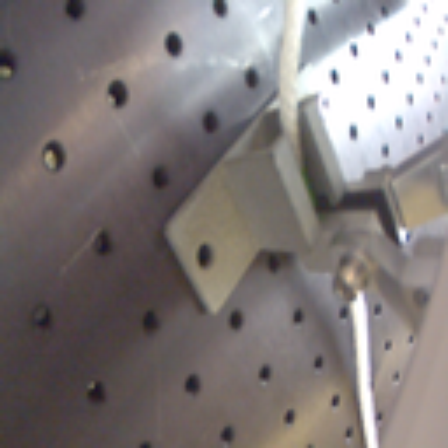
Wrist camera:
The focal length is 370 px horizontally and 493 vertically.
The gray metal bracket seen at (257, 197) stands 2.8 centimetres high.
